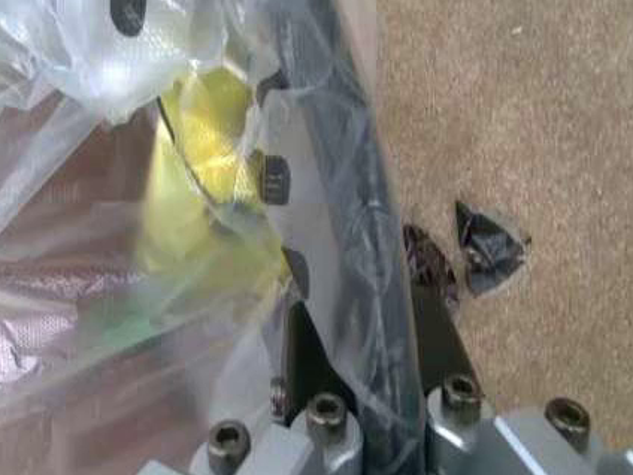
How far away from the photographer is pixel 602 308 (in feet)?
1.21

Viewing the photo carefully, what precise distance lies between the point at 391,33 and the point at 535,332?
22.4 cm

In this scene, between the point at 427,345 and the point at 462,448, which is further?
the point at 427,345

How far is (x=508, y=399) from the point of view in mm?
383

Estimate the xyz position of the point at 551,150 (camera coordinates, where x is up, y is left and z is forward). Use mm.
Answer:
(51, -184, 389)

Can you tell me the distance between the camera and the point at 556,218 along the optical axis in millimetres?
384

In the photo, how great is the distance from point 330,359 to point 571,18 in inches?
15.02

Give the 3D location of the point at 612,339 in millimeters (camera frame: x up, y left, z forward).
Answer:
(-58, -221, 365)

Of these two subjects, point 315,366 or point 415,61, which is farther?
point 415,61

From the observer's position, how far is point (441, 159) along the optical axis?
415 mm

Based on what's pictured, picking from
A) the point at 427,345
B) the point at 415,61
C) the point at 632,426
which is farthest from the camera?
the point at 415,61

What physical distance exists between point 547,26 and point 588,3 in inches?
1.22

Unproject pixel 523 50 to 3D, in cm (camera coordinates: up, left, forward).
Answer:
(11.2, -16.6, 40.2)

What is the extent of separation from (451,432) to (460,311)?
326 millimetres

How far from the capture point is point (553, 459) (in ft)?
0.24

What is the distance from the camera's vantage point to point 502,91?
40.4 cm

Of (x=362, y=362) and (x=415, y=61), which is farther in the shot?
(x=415, y=61)

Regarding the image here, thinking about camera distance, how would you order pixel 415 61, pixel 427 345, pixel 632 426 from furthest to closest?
1. pixel 415 61
2. pixel 632 426
3. pixel 427 345

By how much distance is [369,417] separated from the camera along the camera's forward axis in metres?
0.09

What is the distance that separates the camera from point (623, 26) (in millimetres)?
380

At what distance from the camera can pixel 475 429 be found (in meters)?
0.09

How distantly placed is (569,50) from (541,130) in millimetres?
51

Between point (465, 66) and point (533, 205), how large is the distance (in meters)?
0.10
